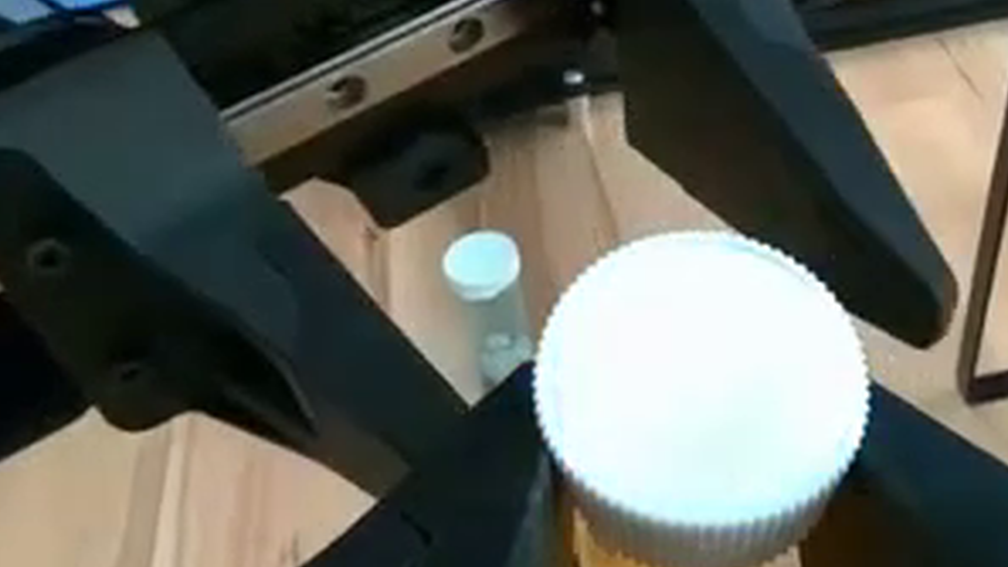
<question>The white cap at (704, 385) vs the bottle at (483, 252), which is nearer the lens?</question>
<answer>the white cap</answer>
